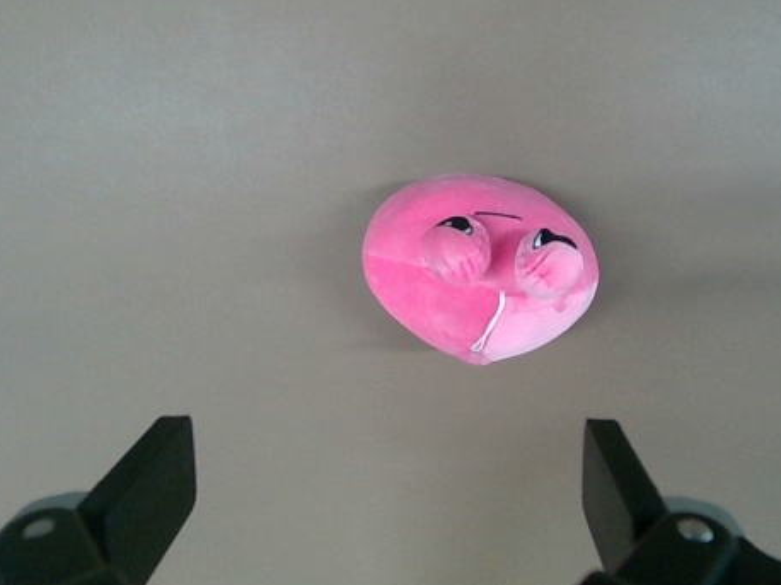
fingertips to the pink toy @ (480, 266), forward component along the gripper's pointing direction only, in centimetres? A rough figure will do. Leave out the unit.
26
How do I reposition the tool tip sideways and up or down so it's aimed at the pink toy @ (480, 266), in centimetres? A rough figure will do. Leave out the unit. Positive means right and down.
(4, 0)
